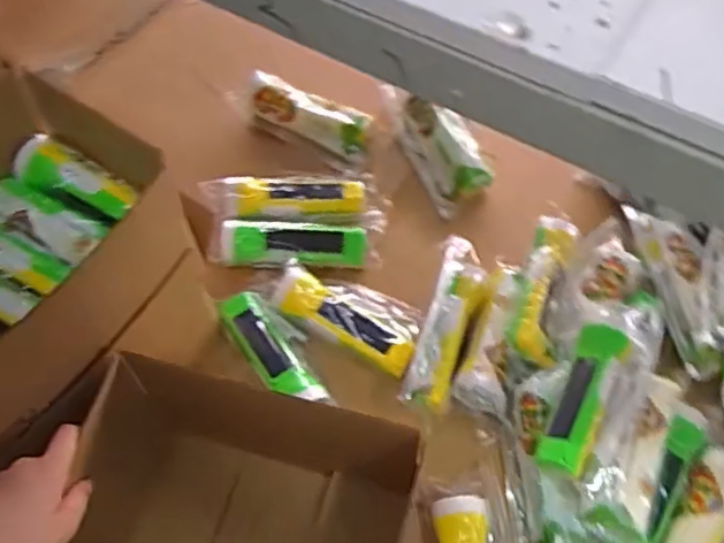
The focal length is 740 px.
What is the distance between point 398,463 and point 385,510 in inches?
1.86

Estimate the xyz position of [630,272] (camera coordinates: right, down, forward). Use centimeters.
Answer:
(30.4, 0.1, 84.0)

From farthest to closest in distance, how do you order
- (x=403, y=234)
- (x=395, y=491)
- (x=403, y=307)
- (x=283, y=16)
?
1. (x=403, y=234)
2. (x=403, y=307)
3. (x=395, y=491)
4. (x=283, y=16)

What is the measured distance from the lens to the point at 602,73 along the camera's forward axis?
345 mm

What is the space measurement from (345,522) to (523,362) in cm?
24.5

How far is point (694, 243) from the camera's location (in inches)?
33.51

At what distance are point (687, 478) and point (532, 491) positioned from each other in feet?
0.502

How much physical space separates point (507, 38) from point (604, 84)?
0.168 ft

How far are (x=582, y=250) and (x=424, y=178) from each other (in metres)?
0.217

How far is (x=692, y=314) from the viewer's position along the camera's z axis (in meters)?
0.784

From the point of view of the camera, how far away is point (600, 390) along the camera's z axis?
0.716 m

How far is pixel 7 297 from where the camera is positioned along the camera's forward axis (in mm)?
616

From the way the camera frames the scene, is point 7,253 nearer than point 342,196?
Yes

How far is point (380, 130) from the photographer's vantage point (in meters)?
1.007

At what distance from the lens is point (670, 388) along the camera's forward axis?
748mm

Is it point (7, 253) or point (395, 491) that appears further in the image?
point (395, 491)

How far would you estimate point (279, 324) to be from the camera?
0.819 meters

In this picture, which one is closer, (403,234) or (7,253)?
(7,253)

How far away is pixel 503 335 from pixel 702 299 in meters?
0.218

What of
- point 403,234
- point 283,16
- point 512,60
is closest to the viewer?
point 512,60

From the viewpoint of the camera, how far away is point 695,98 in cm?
33.7

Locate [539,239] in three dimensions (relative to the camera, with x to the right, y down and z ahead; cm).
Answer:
(19.8, -3.5, 82.9)

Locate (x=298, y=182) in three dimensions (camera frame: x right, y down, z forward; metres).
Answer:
(-0.078, -0.109, 0.909)
